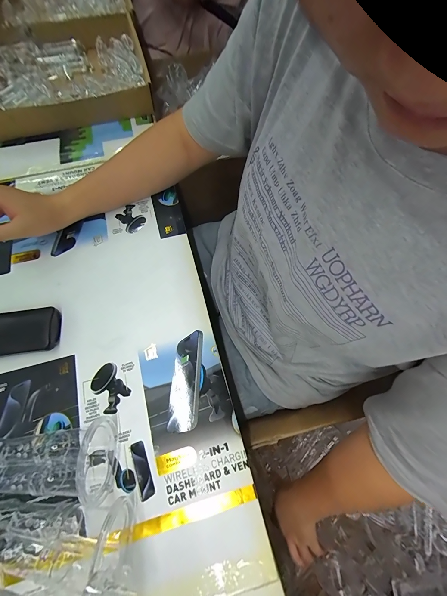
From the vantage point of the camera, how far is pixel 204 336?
339mm

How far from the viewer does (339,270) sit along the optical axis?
0.756 ft

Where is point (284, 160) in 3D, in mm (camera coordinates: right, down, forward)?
(61, -140, 255)

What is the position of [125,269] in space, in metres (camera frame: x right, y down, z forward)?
(-0.142, -0.044, 0.365)

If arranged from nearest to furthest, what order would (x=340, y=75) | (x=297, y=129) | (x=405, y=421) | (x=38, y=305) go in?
1. (x=340, y=75)
2. (x=297, y=129)
3. (x=405, y=421)
4. (x=38, y=305)

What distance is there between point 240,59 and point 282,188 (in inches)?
5.70

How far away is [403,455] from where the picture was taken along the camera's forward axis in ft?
0.925

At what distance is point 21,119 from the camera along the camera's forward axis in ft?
1.333

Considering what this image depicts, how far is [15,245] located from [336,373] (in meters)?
0.511

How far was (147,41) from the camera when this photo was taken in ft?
2.253

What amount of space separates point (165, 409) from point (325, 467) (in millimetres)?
256

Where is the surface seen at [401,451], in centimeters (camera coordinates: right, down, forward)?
(17.6, 15.1, 28.2)

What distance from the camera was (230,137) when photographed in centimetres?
34.2

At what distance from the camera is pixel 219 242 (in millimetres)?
512

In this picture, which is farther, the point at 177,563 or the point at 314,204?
the point at 177,563

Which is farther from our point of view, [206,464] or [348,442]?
[348,442]

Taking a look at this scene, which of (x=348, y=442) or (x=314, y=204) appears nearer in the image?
(x=314, y=204)

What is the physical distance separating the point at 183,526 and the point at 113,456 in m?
0.098

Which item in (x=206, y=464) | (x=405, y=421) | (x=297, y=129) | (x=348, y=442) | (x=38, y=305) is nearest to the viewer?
(x=297, y=129)

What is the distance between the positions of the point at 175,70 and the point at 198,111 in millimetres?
511

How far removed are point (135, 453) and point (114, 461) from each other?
2.2 cm

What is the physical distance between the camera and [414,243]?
0.609 ft

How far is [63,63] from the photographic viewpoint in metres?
0.479
